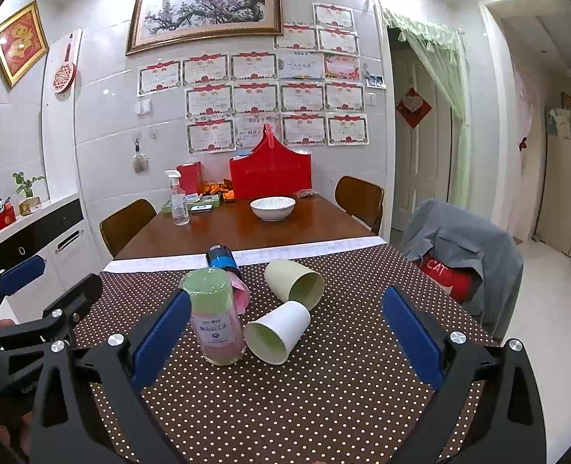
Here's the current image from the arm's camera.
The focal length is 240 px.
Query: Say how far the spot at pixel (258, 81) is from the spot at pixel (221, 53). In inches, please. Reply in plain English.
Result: It's about 11.4 inches.
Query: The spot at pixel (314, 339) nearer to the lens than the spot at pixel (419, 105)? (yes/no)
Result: Yes
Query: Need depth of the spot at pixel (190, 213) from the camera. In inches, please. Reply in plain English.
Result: Maybe 39.7 inches.
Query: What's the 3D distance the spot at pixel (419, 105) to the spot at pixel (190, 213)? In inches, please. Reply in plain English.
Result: approx 86.9 inches
